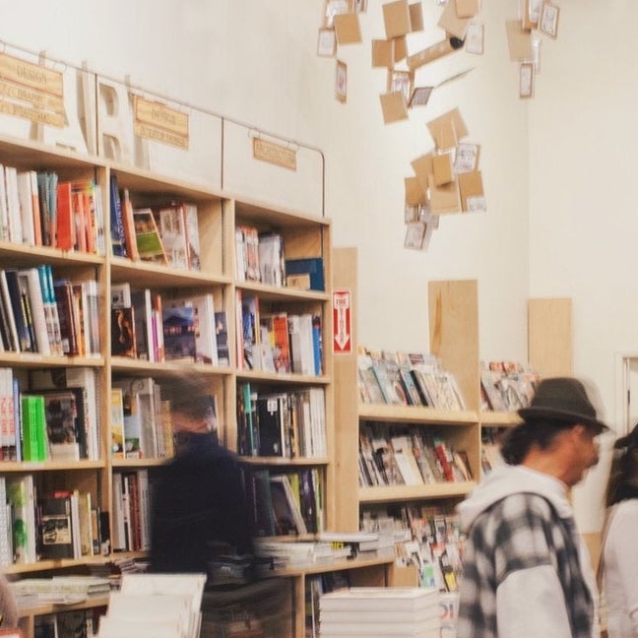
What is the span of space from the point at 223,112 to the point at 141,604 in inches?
155

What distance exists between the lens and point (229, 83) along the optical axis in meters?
7.93

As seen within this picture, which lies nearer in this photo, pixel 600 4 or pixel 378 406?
pixel 378 406

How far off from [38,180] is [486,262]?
18.6 feet

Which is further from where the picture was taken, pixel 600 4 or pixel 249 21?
pixel 600 4

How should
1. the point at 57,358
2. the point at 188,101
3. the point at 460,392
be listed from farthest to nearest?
the point at 460,392 > the point at 188,101 > the point at 57,358

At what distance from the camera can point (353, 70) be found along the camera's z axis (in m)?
9.34

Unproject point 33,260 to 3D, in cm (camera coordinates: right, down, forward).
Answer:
(-90, -19, 570)

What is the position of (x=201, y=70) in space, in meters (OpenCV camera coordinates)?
(-0.50, -1.06, 7.67)

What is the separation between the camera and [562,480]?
14.8 feet

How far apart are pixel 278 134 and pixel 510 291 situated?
343 cm

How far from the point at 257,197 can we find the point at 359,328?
4.56 ft

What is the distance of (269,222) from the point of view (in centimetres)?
746

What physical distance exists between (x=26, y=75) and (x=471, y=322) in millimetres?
4001

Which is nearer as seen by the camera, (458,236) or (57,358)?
(57,358)

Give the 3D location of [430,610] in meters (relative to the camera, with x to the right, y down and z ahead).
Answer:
(0.35, 0.91, 5.60)

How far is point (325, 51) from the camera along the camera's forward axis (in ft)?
26.5

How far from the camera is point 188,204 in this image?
21.9ft

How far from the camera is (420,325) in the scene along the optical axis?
9.89m

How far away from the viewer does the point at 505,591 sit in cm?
424

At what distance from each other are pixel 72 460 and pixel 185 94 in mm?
2261

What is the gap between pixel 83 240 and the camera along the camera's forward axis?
584cm

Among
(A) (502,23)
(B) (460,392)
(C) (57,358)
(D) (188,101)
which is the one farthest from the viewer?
(A) (502,23)
